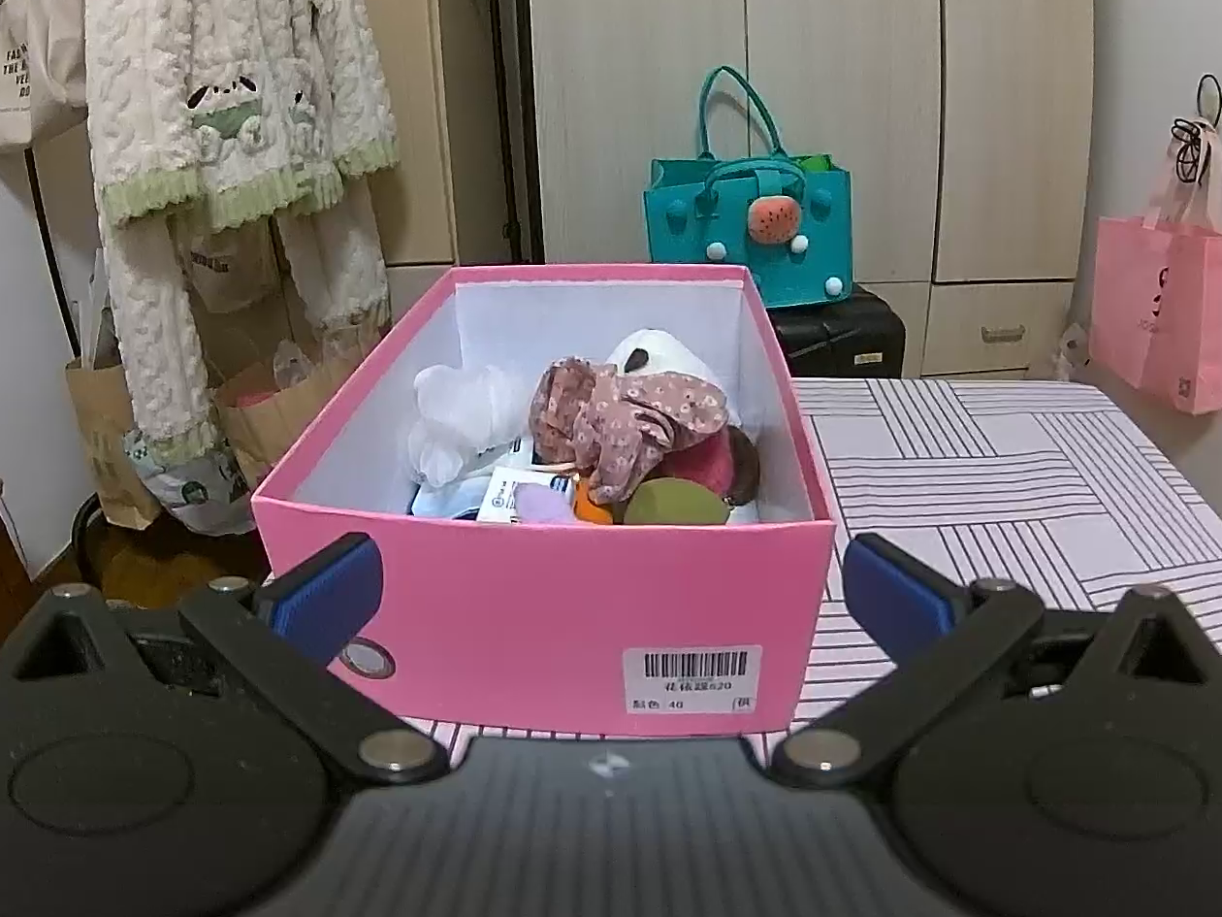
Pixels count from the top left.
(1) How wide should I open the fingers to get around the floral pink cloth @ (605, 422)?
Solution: Something like 83 millimeters.
